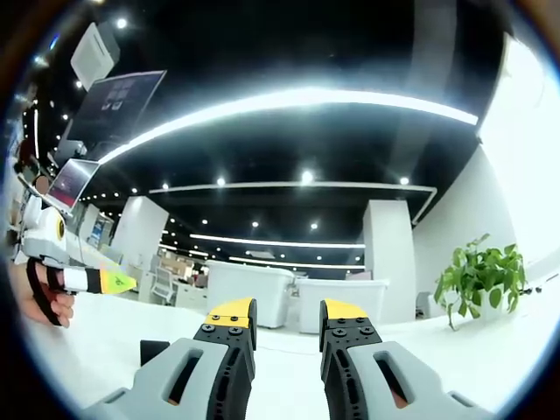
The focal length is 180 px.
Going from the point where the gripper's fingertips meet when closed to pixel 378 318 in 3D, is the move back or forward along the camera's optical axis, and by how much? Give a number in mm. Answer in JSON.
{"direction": "forward", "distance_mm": 487}

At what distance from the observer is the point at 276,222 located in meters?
4.749

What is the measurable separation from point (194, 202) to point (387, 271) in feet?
14.797

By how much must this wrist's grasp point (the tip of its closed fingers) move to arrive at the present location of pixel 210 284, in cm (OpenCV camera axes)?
(-40.2, 30.9, 67.6)

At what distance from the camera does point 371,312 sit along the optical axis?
0.625 metres

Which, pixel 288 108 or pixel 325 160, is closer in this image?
pixel 288 108

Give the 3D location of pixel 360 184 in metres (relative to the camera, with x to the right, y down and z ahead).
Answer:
(1.221, -0.468, 3.000)

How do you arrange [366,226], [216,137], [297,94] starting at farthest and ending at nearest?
1. [366,226]
2. [216,137]
3. [297,94]

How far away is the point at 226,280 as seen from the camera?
2.607 ft

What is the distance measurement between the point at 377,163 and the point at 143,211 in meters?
5.100

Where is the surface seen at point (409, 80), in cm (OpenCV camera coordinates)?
(138.2, -150.6, 138.3)

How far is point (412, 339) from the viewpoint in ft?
1.303

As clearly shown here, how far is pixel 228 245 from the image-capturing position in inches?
211.96

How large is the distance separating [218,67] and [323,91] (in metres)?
1.382

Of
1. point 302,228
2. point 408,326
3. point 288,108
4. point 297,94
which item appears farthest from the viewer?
point 302,228

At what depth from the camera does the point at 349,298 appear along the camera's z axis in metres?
0.665

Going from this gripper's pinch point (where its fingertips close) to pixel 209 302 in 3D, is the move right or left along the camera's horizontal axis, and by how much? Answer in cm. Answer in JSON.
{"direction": "left", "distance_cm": 40.7}

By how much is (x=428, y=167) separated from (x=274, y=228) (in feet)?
13.219

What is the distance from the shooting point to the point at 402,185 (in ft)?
9.425

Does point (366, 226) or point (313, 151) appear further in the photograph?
point (366, 226)

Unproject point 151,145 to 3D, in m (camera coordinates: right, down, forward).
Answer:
(-2.761, -1.319, 2.772)

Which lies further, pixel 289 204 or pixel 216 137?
pixel 289 204

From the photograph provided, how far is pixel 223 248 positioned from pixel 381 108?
531.2 cm

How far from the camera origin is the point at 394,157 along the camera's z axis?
253.2cm

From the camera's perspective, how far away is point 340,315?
88mm

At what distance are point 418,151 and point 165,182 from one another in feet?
17.355

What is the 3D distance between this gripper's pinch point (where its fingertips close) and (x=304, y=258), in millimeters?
5557
